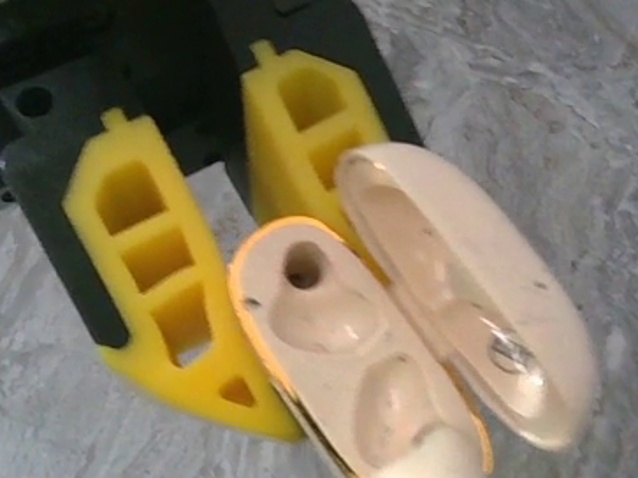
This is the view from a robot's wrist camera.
Q1. distance from camera to the point at (572, 320)?
(a) 31mm
(b) 53mm
(c) 90mm
A1. c

Q2. distance from camera to the point at (257, 143)?
(a) 131mm
(b) 233mm
A2. a

Q3. distance from camera to the point at (72, 72)?
(a) 81mm
(b) 121mm
(c) 181mm
A3. b

